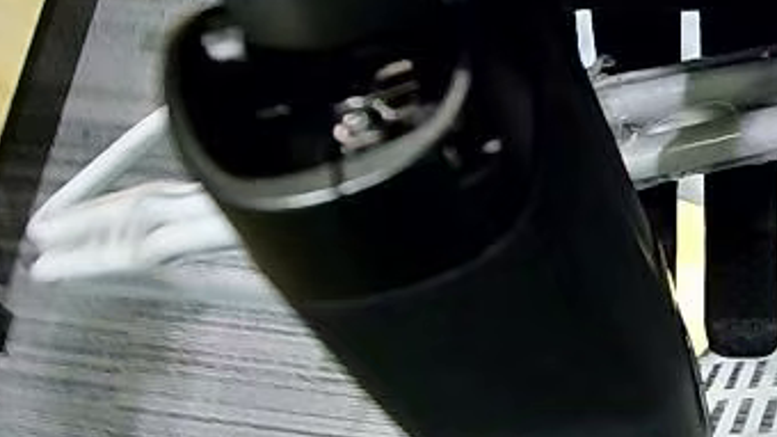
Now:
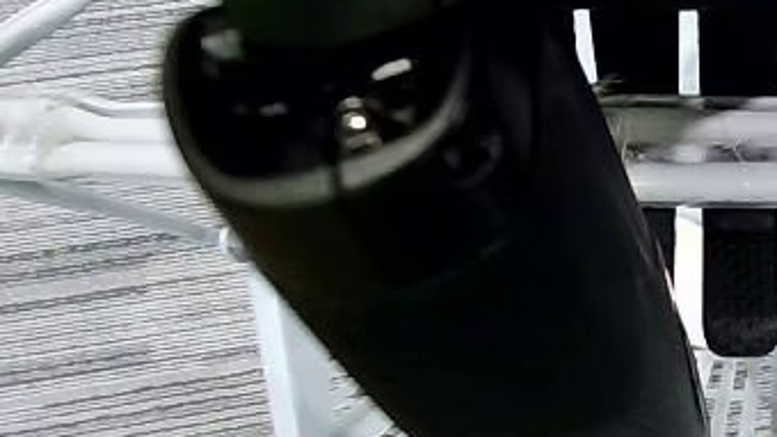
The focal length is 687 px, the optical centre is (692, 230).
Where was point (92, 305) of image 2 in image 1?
hidden
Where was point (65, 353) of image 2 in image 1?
hidden
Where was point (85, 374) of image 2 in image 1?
hidden
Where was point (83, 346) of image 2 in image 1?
hidden
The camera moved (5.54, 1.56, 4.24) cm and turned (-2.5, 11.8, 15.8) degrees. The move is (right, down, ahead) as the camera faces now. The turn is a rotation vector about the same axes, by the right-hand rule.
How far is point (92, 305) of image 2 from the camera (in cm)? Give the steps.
Same point in image 1: hidden, so can't triangulate
Depth: about 53.5 cm
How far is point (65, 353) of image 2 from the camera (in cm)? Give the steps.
Same point in image 1: hidden, so can't triangulate
Depth: about 52.8 cm
